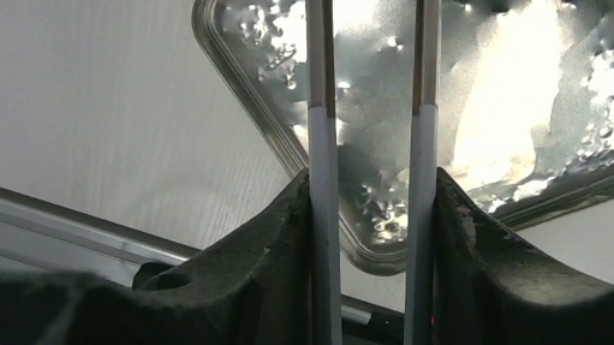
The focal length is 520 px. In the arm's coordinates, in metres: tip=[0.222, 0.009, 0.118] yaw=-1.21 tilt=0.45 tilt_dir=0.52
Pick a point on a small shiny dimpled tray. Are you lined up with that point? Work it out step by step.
Small shiny dimpled tray: pixel (608, 61)
Where the gripper would land: (392, 53)
Offset right in the image ≈ 0.101 m
Offset up in the image ≈ -0.003 m
Image right, in the arm's axes = (cos(yaw), sin(yaw)) = (cos(-1.21), sin(-1.21)) = (0.353, -0.936)
Image up, in the arm's axes = (-sin(yaw), cos(yaw)) = (0.936, 0.353)
Move = offset right · image right + offset up · image up = 0.101 · (0.353, -0.936) + (-0.003) · (0.936, 0.353) = (0.033, -0.096) m
Target = tip + move = (0.222, 0.009) + (0.033, -0.096) = (0.255, -0.087) m
Distance to move = √(0.033² + (-0.096)²) = 0.102 m
Lined up (within 0.02 m)? 0.102 ≥ 0.02, so no
